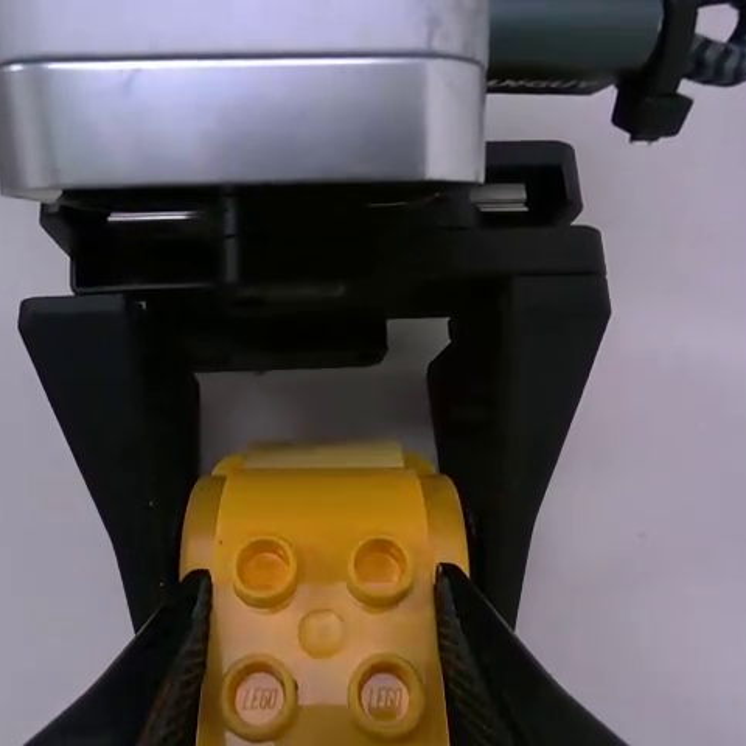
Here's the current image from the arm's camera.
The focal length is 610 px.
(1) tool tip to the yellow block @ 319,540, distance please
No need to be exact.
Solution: around 1 cm
